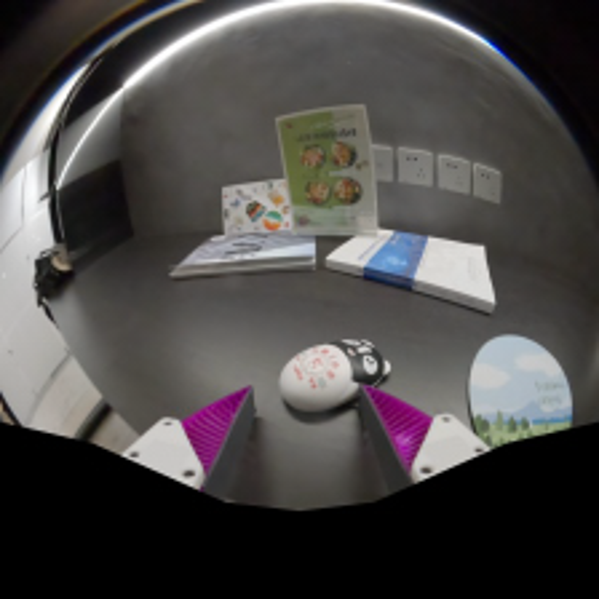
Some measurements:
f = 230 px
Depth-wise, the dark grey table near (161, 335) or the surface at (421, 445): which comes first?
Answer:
the surface at (421, 445)
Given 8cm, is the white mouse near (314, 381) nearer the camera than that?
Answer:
no
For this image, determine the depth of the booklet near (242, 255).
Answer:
48cm
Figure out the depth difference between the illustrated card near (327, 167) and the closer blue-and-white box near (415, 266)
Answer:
10cm
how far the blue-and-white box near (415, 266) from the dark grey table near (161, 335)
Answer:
42cm
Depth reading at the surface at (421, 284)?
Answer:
33cm
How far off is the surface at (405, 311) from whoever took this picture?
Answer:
30cm
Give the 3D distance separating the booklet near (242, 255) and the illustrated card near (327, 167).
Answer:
27cm
